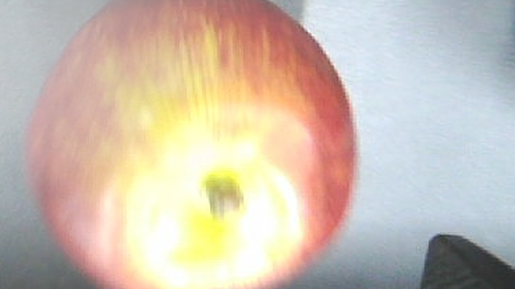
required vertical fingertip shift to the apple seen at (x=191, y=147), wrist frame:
2 cm up
